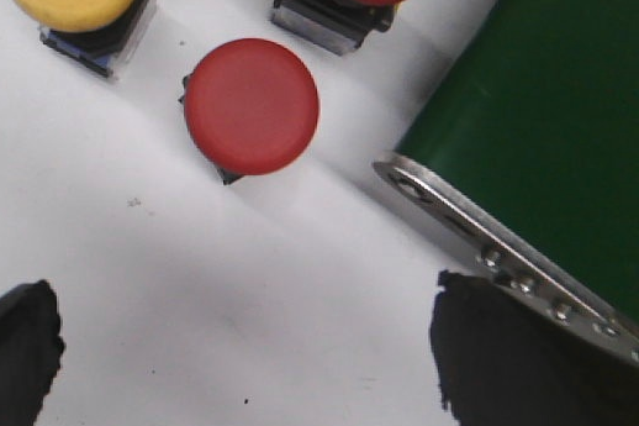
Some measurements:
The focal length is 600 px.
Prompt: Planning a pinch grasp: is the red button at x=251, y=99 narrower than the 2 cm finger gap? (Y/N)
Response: N

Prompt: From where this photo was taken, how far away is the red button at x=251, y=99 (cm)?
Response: 16.7

